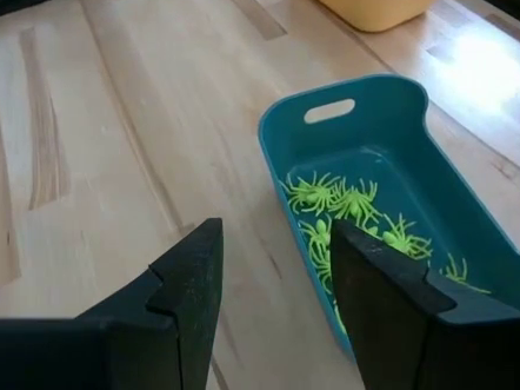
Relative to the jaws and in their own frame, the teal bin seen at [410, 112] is 8.8 cm to the right, 0.9 cm up and 13.6 cm forward.
